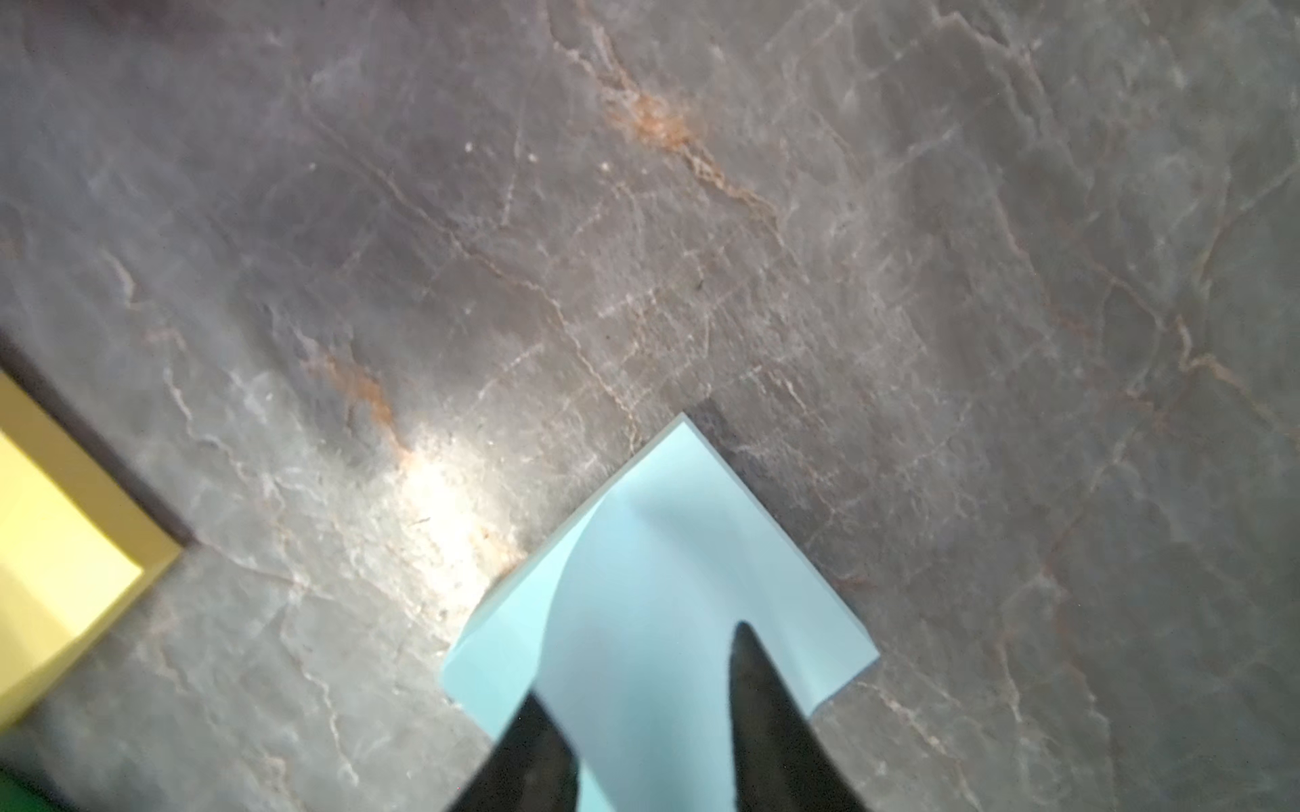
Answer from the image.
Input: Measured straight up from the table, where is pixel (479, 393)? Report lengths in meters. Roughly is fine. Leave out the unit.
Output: 0.00
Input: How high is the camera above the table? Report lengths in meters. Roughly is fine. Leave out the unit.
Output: 0.12
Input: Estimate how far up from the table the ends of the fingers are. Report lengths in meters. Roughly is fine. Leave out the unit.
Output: 0.03
